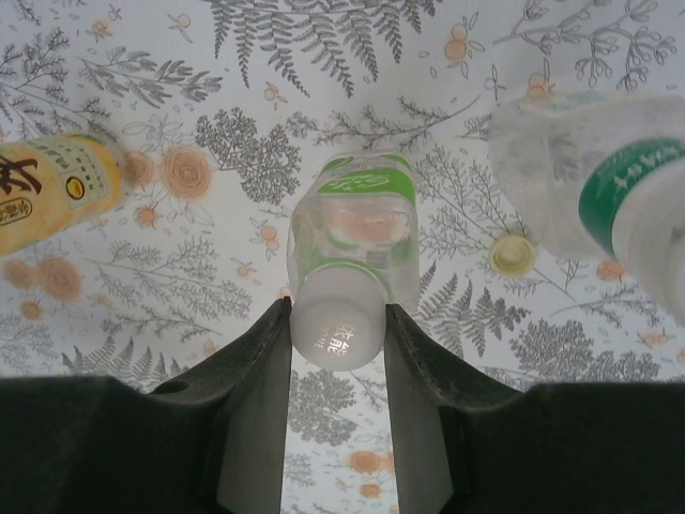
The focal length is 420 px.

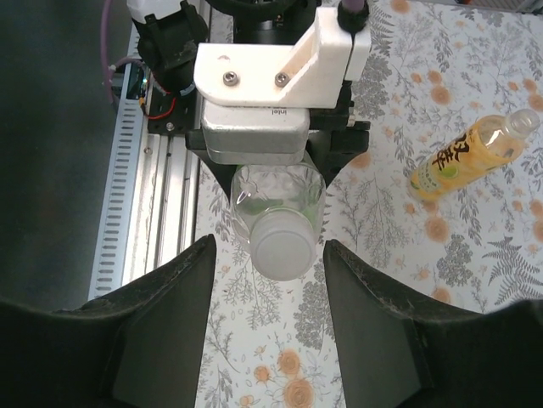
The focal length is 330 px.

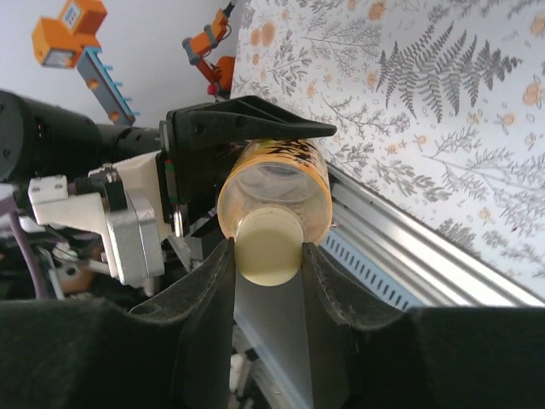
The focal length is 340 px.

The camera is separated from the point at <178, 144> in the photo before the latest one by 0.523 meters.
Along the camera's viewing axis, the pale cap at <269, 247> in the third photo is 0.141 meters out.
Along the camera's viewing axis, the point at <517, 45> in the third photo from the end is 0.255 meters out.
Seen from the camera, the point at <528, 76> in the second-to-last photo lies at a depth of 0.662 meters.
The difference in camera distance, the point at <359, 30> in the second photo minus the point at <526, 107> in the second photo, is -0.533 meters.
